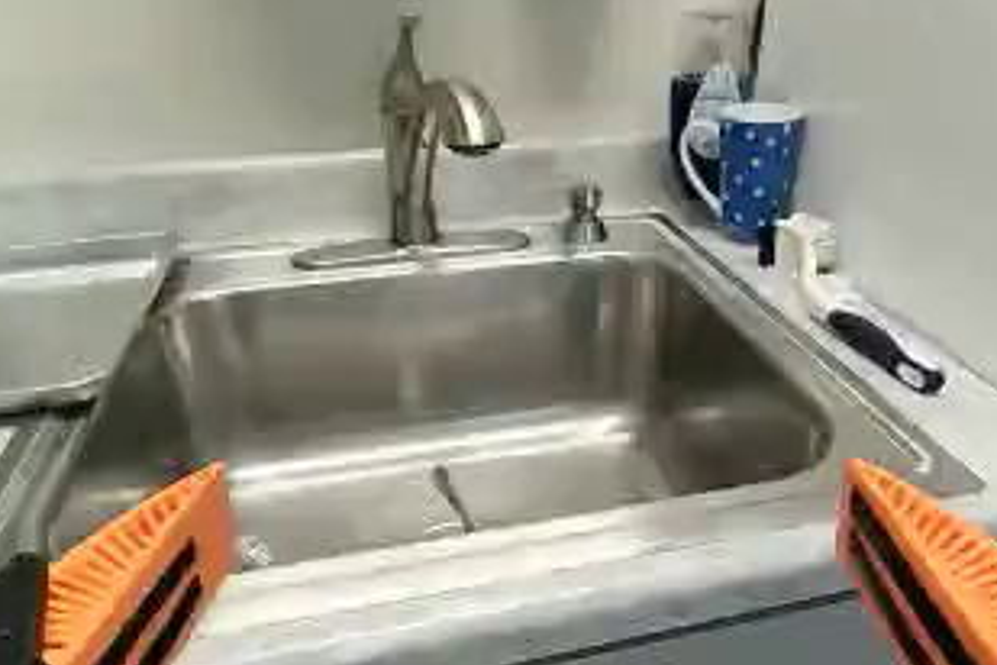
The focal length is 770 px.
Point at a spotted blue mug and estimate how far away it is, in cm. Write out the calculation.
Position in the image: (763, 133)
Opposite edges: (724, 223), (750, 104)
Size in the image = √((750 − 724)² + (223 − 104)²) = 122 px
Physical size ≈ 13.0 cm
Depth = focal length × physical size / size in the image = 770 × 13.0 / 122 = 82.0 cm
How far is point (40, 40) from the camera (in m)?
0.78
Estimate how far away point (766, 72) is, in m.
0.90
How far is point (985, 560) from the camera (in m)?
0.14
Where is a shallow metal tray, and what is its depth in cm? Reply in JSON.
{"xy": [17, 327], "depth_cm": 69.6}
